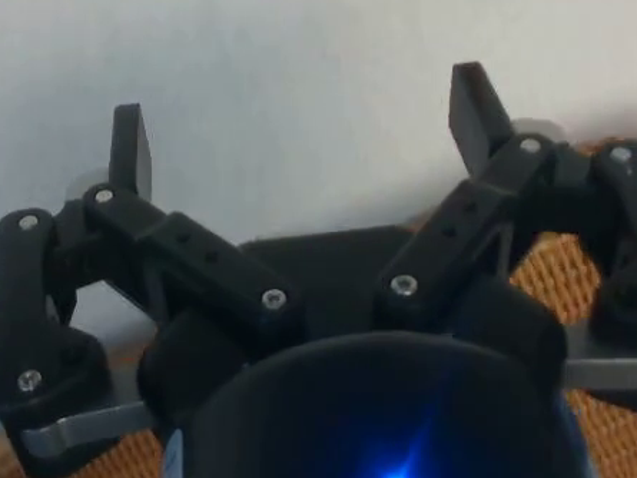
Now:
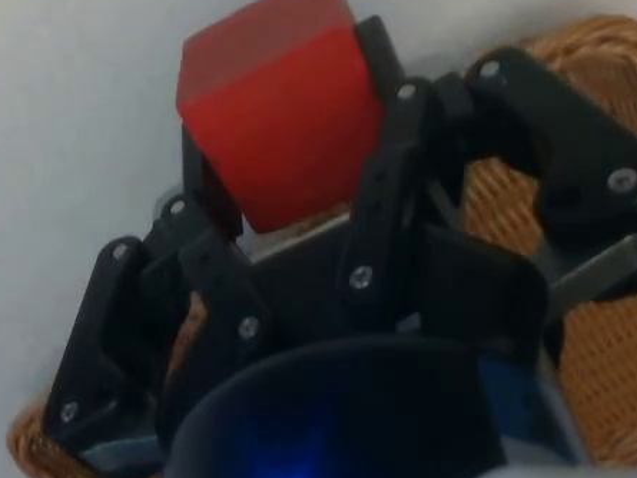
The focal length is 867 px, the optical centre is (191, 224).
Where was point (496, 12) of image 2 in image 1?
[605, 109]
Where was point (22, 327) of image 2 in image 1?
out of view
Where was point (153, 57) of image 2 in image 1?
[272, 65]
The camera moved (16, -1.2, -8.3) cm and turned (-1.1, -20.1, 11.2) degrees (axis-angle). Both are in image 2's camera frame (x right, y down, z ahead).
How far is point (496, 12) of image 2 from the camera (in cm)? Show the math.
In image 1: (605, 109)
Lens distortion: small
Corrected for the turn = (605, 109) rotated by (1.1, 20.1, -11.2) degrees = (1031, -79)
Disparity in x = 1031 − 496 = 535 px
Pixels from centre = 1031 − 191 = 840 px
Depth = (focal length × move right − pixels from centre × move ahead) / disparity = (867 × 16 − 840 × (-8.3)) / 535 = (13872 − (-6972)) / 535 = 20844 / 535 = 39.0 cm
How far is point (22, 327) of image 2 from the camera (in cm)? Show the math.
In image 1: out of view, so can't triangulate
Depth ≈ 52.4 cm
